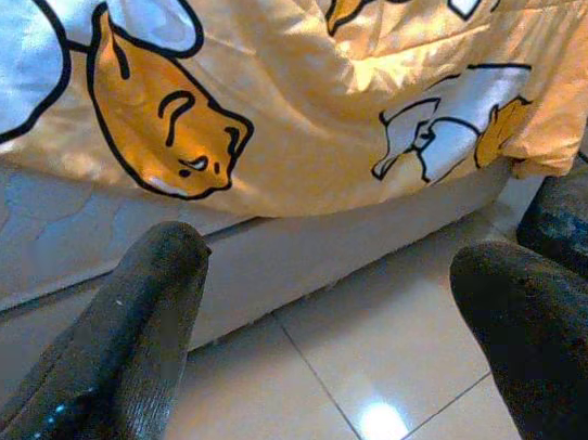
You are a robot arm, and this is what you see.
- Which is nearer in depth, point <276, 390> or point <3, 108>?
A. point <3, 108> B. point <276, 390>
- A.
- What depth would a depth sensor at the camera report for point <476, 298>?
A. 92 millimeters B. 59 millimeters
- A.
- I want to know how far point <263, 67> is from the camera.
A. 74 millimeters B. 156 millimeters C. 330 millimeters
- C.
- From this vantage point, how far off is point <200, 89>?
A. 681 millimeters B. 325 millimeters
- B.
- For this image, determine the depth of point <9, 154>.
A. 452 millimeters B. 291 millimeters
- B.
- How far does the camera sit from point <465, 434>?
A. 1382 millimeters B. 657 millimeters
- B.
